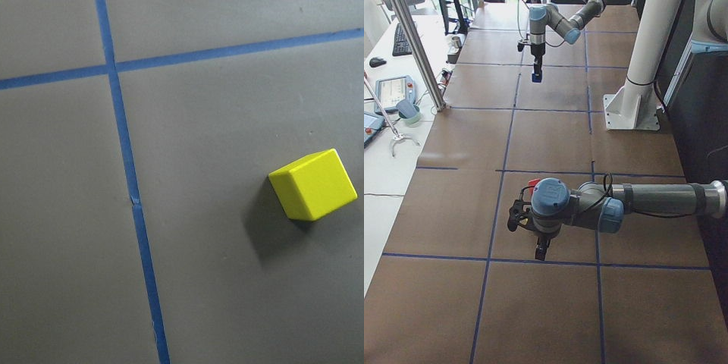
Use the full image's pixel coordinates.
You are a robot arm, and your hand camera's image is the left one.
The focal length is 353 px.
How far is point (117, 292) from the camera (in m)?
0.336
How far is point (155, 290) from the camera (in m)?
0.340
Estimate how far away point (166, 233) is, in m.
0.344
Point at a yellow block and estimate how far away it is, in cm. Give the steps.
Location: (313, 185)
Opposite edges: (280, 203), (345, 170)
Size in the image = sqrt((345 - 280)^2 + (203 - 170)^2) = 73 px
Real size: about 6.4 cm
Depth = focal length * real size / size in the image = 353 * 6.4 / 73 = 30.9 cm
